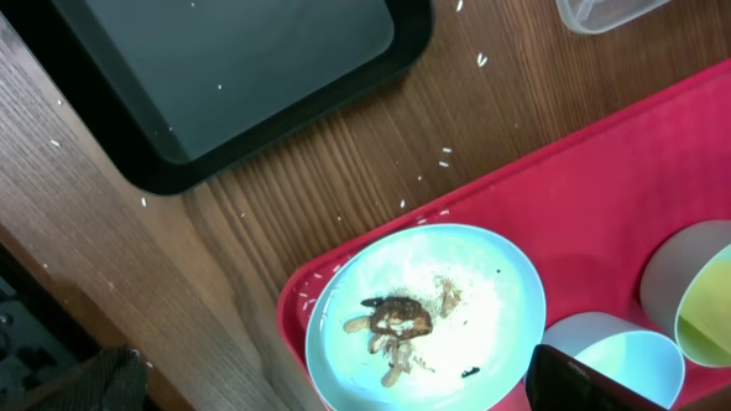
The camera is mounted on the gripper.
the light blue plate near column 411, row 409 relative offset (hand frame) = 62 mm to the right, 214 mm down, 161 mm forward
measured fingertip distance to the red tray near column 591, row 199 = 289 mm
the black tray near column 166, row 160 ahead of fingertips along the tool axis = 172 mm
lateral correction for the black tray near column 166, row 160 = left
